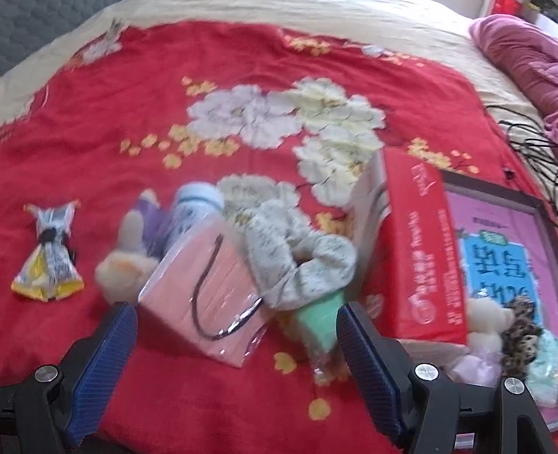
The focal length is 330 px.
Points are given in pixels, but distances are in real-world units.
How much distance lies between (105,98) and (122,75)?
7.9 centimetres

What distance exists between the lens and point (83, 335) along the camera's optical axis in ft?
0.716

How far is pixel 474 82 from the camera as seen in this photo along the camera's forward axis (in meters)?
0.666

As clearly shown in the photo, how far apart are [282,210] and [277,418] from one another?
0.172 metres

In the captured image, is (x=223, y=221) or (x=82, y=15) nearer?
(x=223, y=221)

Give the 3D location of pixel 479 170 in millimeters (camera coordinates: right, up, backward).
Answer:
(309, 82, -426)

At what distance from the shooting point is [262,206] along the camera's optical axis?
283 millimetres

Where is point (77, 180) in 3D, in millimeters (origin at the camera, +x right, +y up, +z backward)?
(-234, 54, -326)

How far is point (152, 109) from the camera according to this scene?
0.427m

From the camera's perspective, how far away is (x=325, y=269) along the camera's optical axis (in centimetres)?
24.5

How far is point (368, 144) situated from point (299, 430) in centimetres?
35.4

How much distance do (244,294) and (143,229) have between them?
0.093m

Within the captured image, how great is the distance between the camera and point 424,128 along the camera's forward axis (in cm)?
47.1

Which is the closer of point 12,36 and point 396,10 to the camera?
point 12,36

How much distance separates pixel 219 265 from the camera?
0.239 meters

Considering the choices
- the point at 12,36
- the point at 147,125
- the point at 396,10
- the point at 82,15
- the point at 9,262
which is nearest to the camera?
the point at 9,262

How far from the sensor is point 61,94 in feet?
1.457

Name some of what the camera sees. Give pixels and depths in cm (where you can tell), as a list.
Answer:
- pale scrunchie [299, 255]: 27.1 cm
- red tissue pack [421, 260]: 21.7 cm
- plush toy [125, 263]: 22.0 cm
- white bottle [194, 212]
- tray [556, 239]
- pink pouch [207, 292]: 22.8 cm
